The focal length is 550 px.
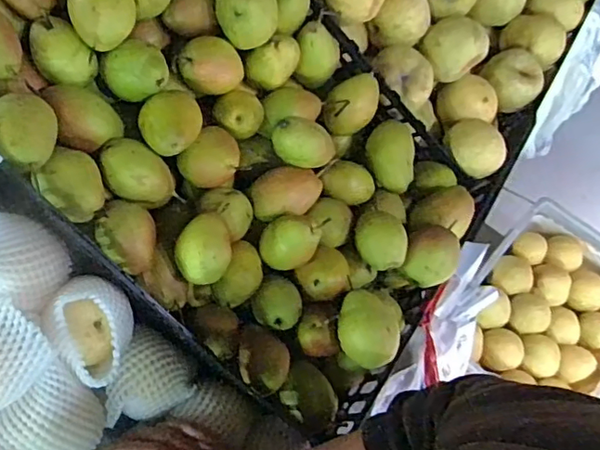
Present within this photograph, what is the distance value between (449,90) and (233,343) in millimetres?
467

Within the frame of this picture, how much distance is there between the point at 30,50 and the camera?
0.519 metres

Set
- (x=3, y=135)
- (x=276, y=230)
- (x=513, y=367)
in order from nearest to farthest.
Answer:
(x=3, y=135) < (x=276, y=230) < (x=513, y=367)

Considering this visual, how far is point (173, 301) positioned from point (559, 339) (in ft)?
4.034

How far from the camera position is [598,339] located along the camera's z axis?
1517 millimetres

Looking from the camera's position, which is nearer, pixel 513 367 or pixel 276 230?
pixel 276 230

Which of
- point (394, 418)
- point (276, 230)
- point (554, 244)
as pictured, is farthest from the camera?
point (554, 244)

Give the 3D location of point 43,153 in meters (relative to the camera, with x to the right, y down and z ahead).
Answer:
(-0.229, -0.064, 0.464)

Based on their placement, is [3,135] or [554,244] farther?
[554,244]

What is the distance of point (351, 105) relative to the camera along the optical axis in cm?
66.5

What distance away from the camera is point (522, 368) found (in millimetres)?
1410

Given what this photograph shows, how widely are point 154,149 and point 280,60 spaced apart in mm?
189

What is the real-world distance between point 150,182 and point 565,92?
3.137ft

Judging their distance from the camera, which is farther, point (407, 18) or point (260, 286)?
point (407, 18)

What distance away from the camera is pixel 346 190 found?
26.43 inches

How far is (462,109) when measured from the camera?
0.776 m

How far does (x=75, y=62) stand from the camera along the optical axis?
512 millimetres

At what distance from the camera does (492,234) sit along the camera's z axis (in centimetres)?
199.3

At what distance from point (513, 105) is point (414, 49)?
0.622ft

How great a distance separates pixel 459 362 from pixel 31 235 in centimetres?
57.4

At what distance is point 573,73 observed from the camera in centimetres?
113.5

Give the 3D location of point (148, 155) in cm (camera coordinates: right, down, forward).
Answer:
(-14.9, -6.8, 52.2)

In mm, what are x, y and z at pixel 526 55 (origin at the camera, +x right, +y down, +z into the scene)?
(305, -234, 815)
